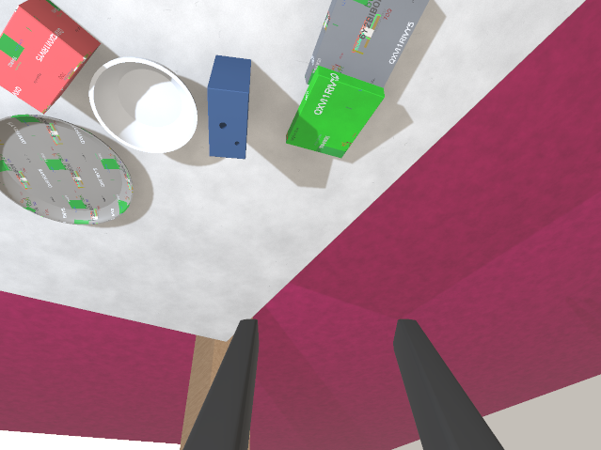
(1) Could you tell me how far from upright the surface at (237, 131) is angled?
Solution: 90°
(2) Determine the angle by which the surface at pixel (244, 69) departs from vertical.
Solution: 0°
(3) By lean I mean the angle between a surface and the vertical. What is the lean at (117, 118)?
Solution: 38°
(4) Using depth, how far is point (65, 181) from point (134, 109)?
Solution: 131 mm
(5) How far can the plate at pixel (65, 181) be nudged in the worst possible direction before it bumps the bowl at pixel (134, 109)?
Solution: 25 mm
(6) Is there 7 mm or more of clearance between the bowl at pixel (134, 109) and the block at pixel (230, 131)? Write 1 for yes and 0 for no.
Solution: 1
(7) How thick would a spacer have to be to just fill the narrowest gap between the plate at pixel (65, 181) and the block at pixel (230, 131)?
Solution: 108 mm
